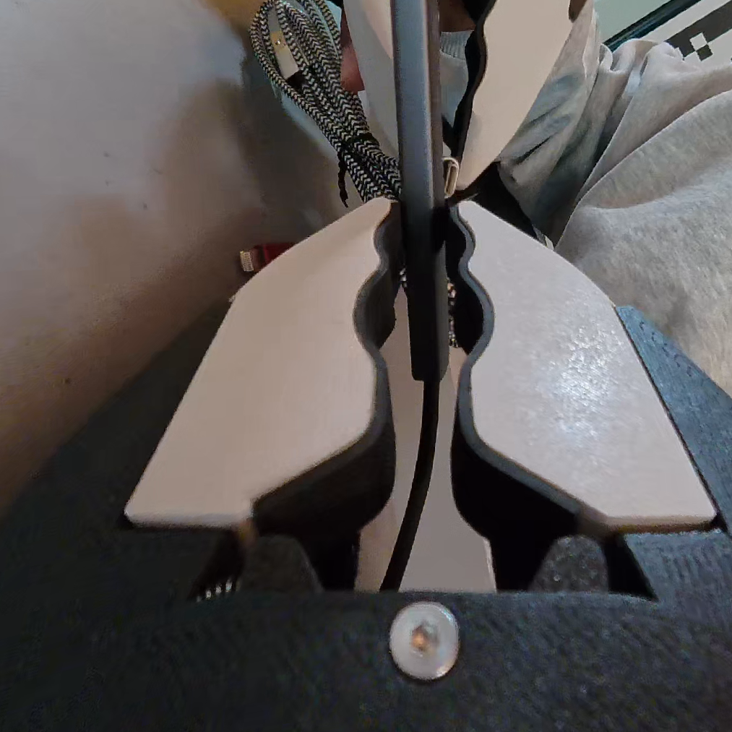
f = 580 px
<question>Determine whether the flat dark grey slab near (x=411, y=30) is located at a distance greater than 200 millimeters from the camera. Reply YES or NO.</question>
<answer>NO</answer>
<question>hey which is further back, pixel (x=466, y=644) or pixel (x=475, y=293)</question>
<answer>pixel (x=475, y=293)</answer>
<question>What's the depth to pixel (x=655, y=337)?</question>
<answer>approximately 84 millimeters</answer>
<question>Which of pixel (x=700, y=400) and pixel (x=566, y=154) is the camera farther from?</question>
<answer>pixel (x=566, y=154)</answer>
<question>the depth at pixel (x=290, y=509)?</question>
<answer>approximately 72 millimeters</answer>
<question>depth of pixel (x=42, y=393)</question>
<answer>approximately 113 millimeters</answer>
